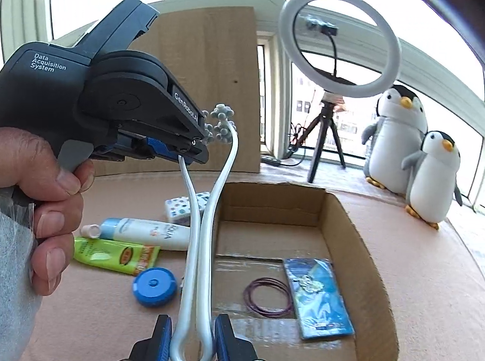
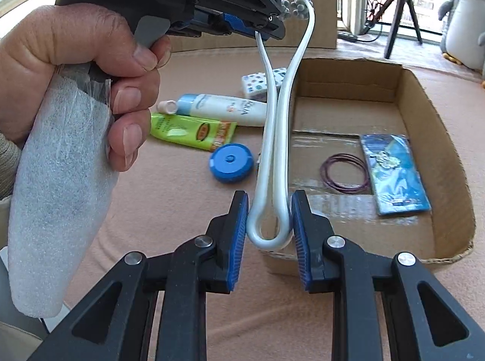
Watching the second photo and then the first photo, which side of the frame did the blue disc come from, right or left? right
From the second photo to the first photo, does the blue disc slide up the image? no
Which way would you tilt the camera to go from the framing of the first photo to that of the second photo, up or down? down
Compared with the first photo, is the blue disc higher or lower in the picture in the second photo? higher
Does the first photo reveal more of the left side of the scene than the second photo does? no
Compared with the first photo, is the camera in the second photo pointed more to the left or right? left
